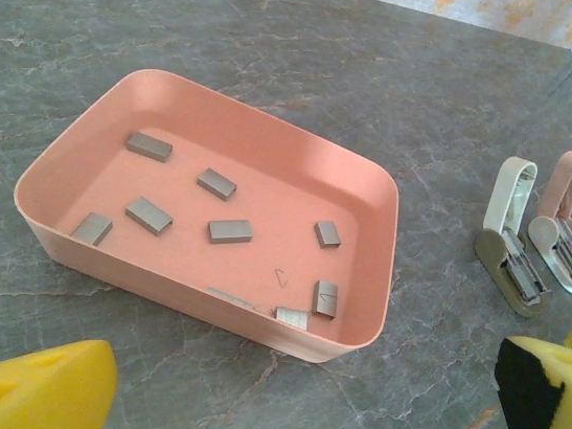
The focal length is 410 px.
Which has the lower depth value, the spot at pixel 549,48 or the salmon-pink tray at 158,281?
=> salmon-pink tray at 158,281
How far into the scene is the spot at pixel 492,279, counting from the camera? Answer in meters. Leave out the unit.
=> 0.301
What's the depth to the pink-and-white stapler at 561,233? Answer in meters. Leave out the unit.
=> 0.324
